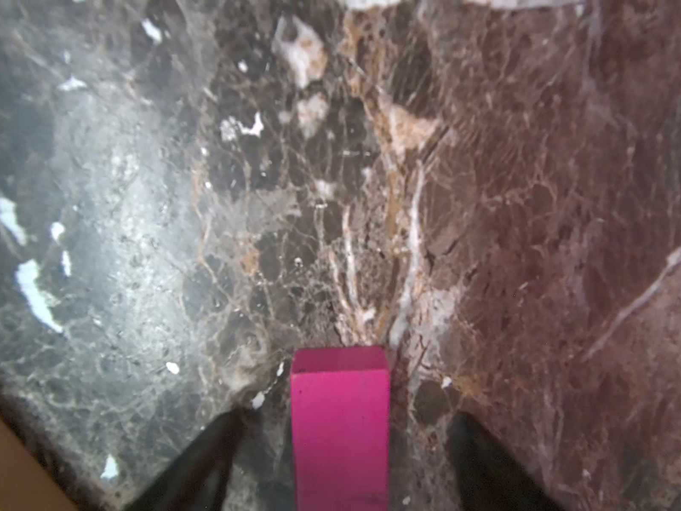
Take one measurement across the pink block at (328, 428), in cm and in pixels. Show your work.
Physical size ~ 2.8 cm
Edges: (292, 428), (388, 428)
Size in the image = 388 - 292 = 96 px
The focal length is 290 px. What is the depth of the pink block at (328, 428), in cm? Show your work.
Depth = focal length * physical size / size in the image = 290 * 2.8 / 96 = 8.5 cm
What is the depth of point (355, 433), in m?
0.085
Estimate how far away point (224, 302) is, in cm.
9.0
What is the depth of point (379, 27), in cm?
8.1
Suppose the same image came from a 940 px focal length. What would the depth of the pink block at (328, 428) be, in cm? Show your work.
Depth = focal length * physical size / size in the image = 940 * 2.8 / 96 = 27.4 cm
